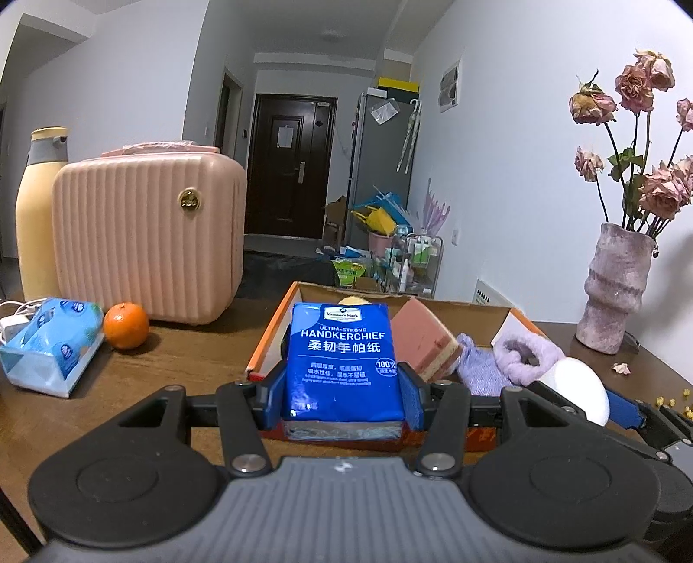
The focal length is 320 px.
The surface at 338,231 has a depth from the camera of 4.05 m.
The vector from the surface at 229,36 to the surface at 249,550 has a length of 3.79 m.
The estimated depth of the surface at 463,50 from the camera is 1.62 m.
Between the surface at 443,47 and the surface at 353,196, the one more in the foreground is the surface at 443,47.
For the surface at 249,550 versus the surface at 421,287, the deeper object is the surface at 421,287.
